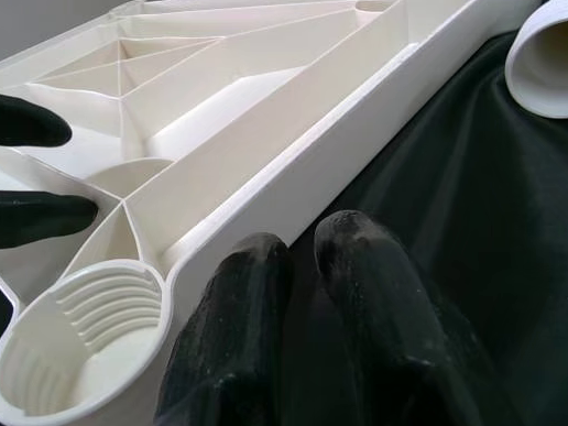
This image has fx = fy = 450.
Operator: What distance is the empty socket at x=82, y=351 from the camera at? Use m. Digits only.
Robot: 0.131
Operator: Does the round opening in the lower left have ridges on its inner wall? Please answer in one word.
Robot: Yes
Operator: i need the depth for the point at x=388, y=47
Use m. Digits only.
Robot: 0.262
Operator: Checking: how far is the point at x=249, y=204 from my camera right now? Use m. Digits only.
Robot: 0.141
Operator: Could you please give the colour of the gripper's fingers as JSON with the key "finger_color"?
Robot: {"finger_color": "black"}
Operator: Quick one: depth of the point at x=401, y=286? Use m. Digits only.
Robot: 0.066
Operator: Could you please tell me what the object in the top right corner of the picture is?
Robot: It is a white, hollow, tube-shaped object with an open round end.
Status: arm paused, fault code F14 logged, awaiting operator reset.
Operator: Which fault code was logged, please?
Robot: Fault code F14
